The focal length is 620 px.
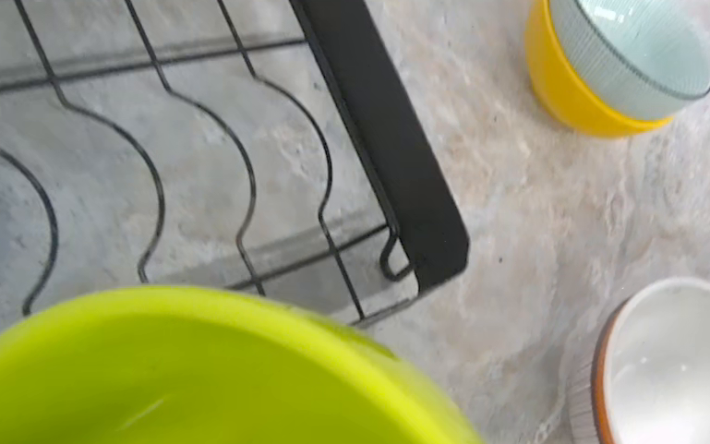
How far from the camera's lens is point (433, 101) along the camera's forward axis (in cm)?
34.7

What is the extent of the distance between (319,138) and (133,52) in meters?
0.08

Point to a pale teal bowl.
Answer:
(624, 34)

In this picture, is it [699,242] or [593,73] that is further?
[699,242]

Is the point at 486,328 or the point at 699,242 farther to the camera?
the point at 699,242

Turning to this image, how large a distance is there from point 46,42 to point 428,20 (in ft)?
0.59

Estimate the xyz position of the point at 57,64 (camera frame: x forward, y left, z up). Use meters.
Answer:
(0.286, 0.107, 0.055)

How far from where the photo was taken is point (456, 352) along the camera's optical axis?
304 millimetres

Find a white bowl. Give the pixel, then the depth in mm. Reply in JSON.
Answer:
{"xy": [691, 406], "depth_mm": 295}

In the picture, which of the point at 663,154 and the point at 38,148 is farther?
the point at 663,154

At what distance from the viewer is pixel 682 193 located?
1.313ft

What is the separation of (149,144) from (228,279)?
0.06 meters

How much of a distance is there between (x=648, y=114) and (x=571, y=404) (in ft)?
0.50

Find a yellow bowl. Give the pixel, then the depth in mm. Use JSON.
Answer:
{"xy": [561, 89], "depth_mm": 329}

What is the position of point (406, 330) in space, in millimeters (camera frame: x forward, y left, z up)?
(299, -26, -49)

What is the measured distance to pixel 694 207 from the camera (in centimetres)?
39.9

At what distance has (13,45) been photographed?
0.28 meters

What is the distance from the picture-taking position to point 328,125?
0.32m

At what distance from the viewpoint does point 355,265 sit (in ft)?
0.98

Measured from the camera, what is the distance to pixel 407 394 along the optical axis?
0.271ft
